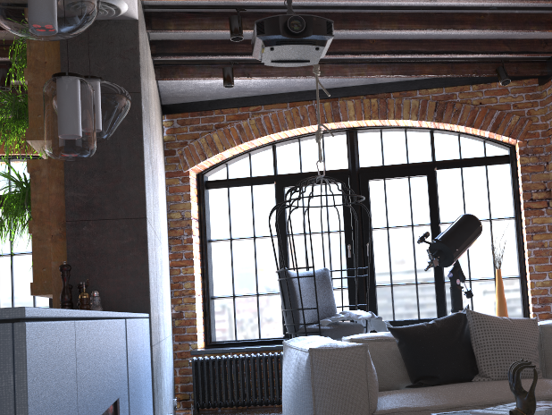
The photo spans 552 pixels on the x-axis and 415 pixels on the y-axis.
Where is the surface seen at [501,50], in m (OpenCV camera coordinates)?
(1.68, -1.17, 5.84)

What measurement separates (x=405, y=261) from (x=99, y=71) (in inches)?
1606

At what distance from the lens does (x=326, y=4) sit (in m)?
5.07

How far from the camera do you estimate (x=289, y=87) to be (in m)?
6.90

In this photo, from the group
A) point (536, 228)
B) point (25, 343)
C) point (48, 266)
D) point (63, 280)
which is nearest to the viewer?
point (25, 343)

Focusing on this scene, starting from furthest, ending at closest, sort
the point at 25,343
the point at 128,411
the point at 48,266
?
the point at 48,266 → the point at 128,411 → the point at 25,343

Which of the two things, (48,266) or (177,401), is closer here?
(48,266)

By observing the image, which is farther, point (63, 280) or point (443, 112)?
point (443, 112)

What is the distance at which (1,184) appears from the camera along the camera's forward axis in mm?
43263

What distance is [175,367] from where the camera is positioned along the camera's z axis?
702 centimetres

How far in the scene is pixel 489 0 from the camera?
4775 millimetres

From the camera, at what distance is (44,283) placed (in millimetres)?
4289

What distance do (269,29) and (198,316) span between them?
3.59 m

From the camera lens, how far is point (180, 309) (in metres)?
7.07

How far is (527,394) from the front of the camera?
6.89 feet

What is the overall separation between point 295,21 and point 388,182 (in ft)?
135

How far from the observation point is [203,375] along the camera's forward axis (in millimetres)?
6765

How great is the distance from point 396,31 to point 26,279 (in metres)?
40.4

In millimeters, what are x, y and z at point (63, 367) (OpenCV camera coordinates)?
(-408, 309, 1559)

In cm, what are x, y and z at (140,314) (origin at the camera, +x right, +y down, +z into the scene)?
(-60, 48, 359)

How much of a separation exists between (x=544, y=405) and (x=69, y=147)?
1993mm

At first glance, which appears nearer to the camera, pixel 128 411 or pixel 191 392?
pixel 128 411

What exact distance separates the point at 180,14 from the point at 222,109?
6.98 ft
